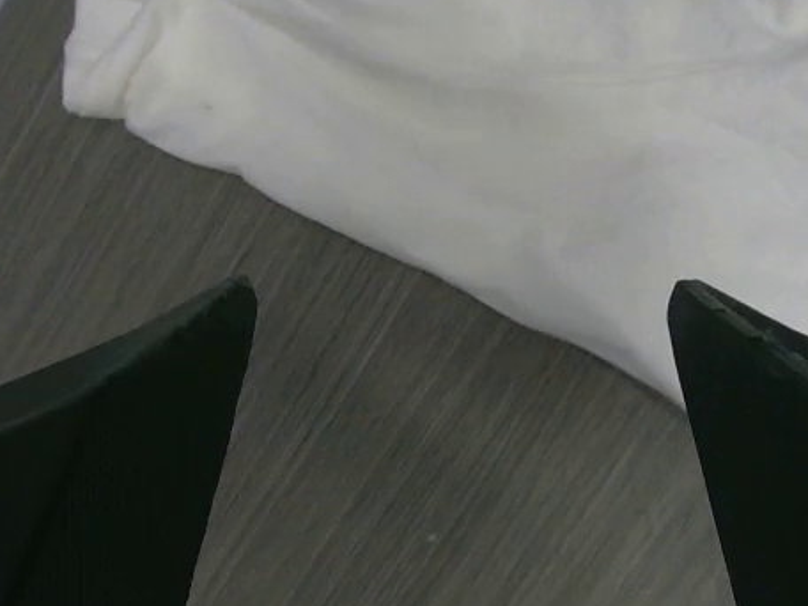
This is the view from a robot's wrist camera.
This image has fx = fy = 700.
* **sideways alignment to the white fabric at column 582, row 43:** right by 3 centimetres
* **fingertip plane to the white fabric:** 9 centimetres
